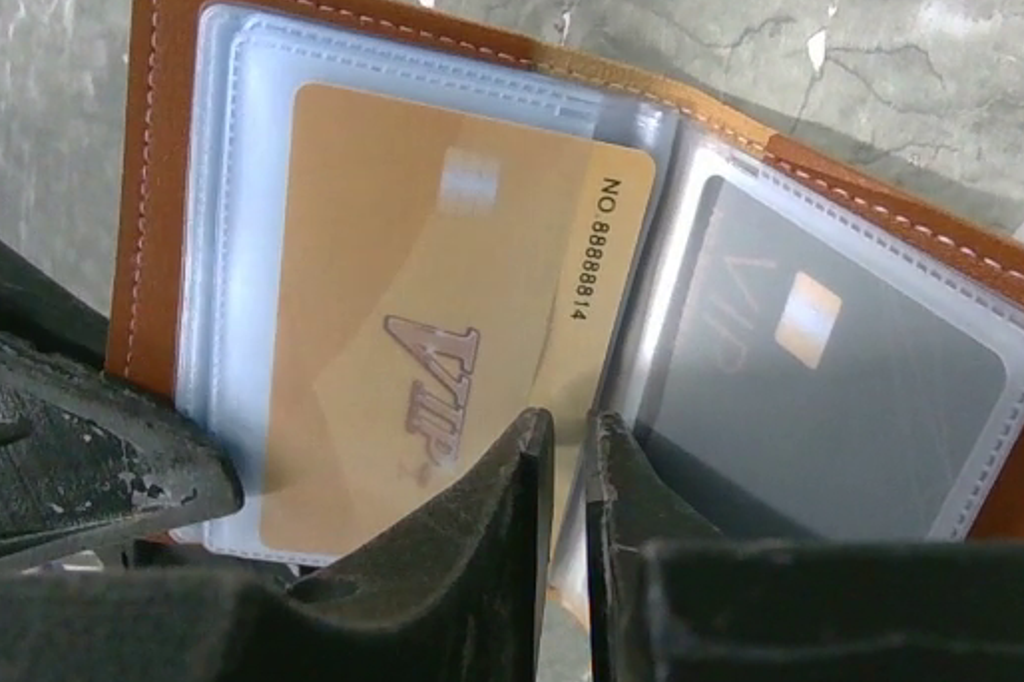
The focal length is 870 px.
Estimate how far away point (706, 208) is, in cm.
12.6
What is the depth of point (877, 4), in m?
0.111
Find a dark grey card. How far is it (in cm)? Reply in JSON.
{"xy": [829, 369], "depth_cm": 11.7}
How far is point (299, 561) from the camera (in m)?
0.163
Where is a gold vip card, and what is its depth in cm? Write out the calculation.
Location: (401, 310)
Opposite edges: (276, 319), (606, 347)
Size in pixels = sqrt((606 - 276)^2 + (347 - 319)^2) = 331 px
Physical size ≈ 5.4 cm
Distance from the camera = focal length * physical size / size in pixels = 870 * 5.4 / 331 = 14.2 cm
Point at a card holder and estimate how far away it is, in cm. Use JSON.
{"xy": [172, 70], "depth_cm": 12.6}
